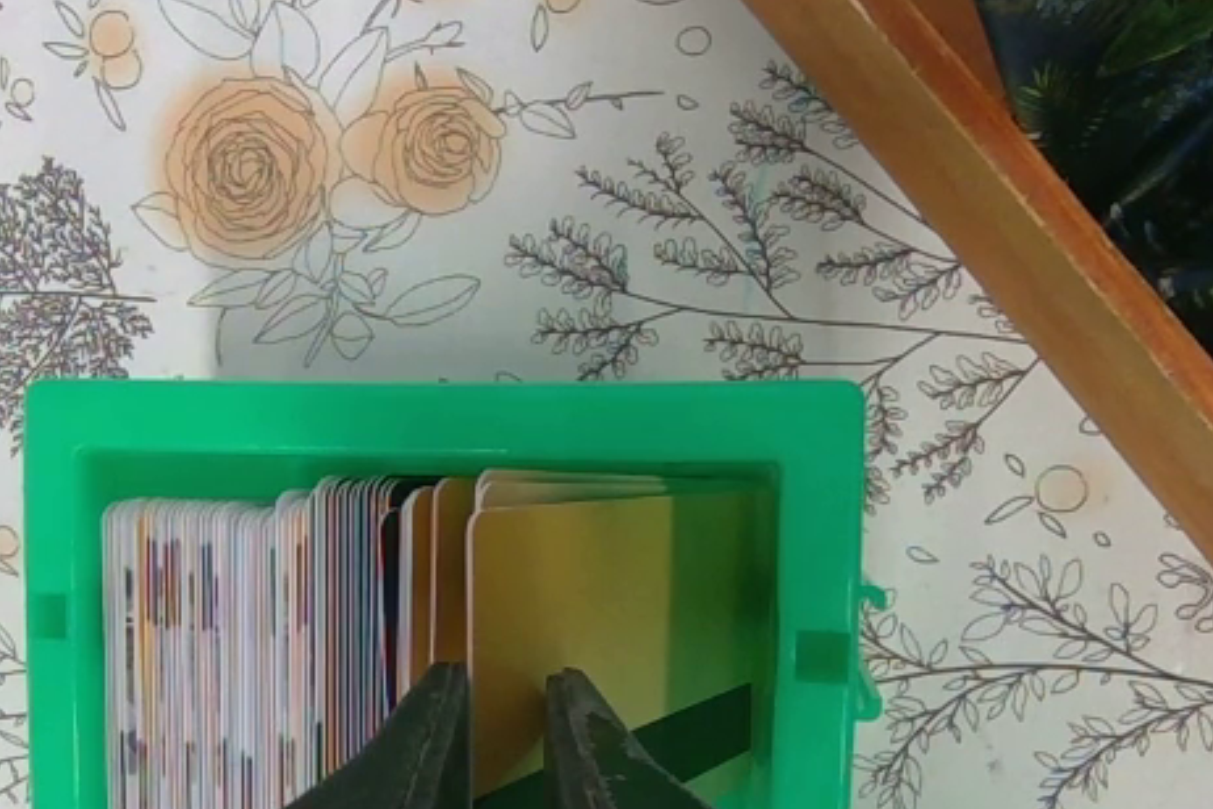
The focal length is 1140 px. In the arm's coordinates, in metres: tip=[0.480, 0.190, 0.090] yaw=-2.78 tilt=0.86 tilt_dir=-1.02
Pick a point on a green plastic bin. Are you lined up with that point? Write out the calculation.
Green plastic bin: pixel (164, 439)
Where the gripper would land if lowered straight down: (506, 691)
Offset right in the picture ≈ -0.051 m
Offset up in the picture ≈ 0.034 m
Picture right, in the arm's axes = (cos(yaw), sin(yaw)) = (cos(-2.78), sin(-2.78)) = (-0.935, -0.354)
Picture up, in the arm's axes = (-sin(yaw), cos(yaw)) = (0.354, -0.935)
Move = offset right × picture right + offset up × picture up = -0.051 × (-0.935, -0.354) + 0.034 × (0.354, -0.935) = (0.060, -0.014) m
New position = tip + move = (0.480, 0.190) + (0.060, -0.014) = (0.540, 0.176) m
Distance to move = √(0.060² + (-0.014)²) = 0.062 m
Lined up (within 0.02 m)? 0.062 ≥ 0.02, so no
